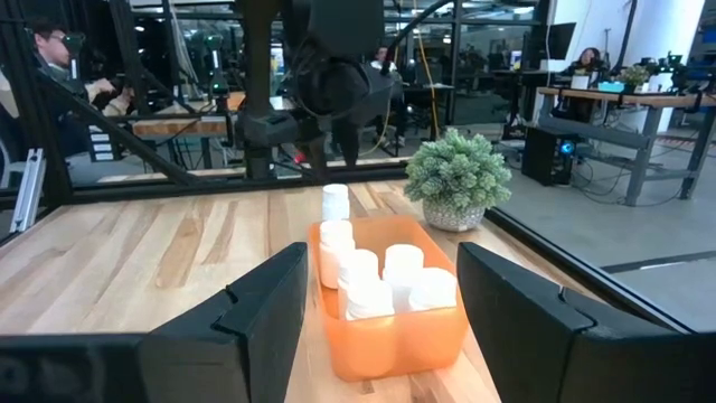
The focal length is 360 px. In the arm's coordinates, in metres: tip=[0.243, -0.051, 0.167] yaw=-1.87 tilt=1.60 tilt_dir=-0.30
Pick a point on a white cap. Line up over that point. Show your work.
White cap: pixel (369, 292)
Spot straight below the gripper: below the picture
Offset right in the picture ≈ -0.003 m
Offset up in the picture ≈ 0.165 m
Picture right, in the arm's axes = (cos(yaw), sin(yaw)) = (cos(-1.87), sin(-1.87)) = (-0.295, -0.956)
Picture up, in the arm's axes = (-sin(yaw), cos(yaw)) = (0.956, -0.295)
Move = offset right × picture right + offset up × picture up = -0.003 × (-0.295, -0.956) + 0.165 × (0.956, -0.295) = (0.159, -0.046) m
Target = tip + move = (0.243, -0.051) + (0.159, -0.046) = (0.402, -0.097) m
Distance to move = √(0.159² + (-0.046)²) = 0.166 m
Lined up before moving (within 0.02 m)? 0.166 ≥ 0.02, so no
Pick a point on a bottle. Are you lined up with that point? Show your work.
Bottle: pixel (337, 230)
Spot straight below the gripper: below the picture
Offset right in the picture ≈ -0.034 m
Offset up in the picture ≈ 0.274 m
Picture right, in the arm's axes = (cos(yaw), sin(yaw)) = (cos(-1.87), sin(-1.87)) = (-0.295, -0.956)
Picture up, in the arm's axes = (-sin(yaw), cos(yaw)) = (0.956, -0.295)
Move = offset right × picture right + offset up × picture up = -0.034 × (-0.295, -0.956) + 0.274 × (0.956, -0.295) = (0.272, -0.048) m
Target = tip + move = (0.243, -0.051) + (0.272, -0.048) = (0.515, -0.099) m
Distance to move = √(0.272² + (-0.048)²) = 0.276 m
Lined up (within 0.02 m)? 0.276 ≥ 0.02, so no
